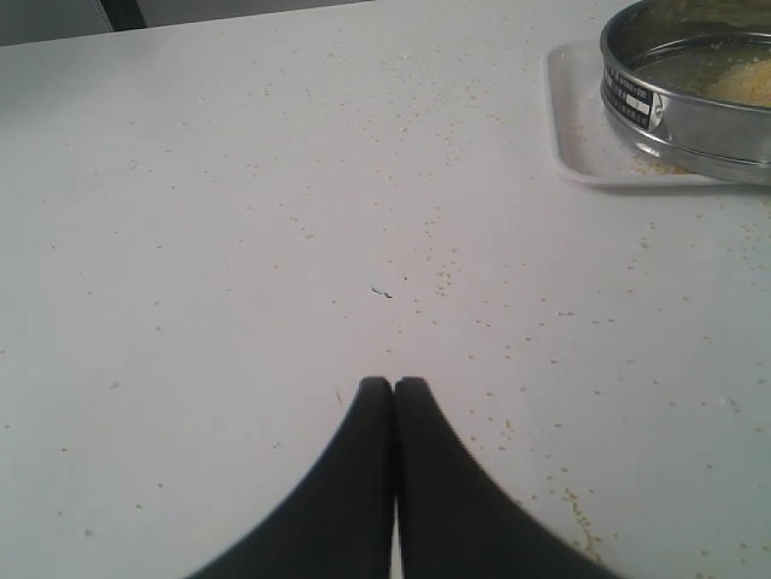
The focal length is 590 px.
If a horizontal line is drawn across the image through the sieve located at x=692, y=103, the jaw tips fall below it.
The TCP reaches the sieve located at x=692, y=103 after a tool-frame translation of 17.0 centimeters right, 3.8 centimeters up and 24.3 centimeters forward.
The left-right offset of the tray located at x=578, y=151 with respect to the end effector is 13.2 centimeters right.
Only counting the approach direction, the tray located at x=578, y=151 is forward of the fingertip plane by 30.8 centimeters.
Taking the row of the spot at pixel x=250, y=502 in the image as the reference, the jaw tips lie above it.
